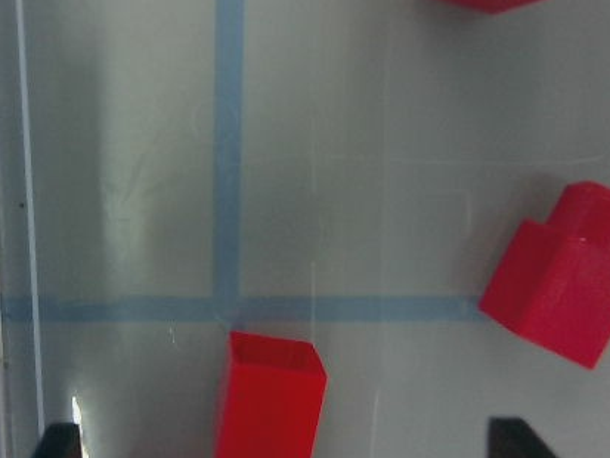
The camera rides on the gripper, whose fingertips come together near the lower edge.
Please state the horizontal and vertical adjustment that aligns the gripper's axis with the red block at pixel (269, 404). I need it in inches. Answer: 0.1 in to the right, then 1.2 in down
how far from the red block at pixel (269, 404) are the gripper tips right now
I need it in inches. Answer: roughly 3.7 in
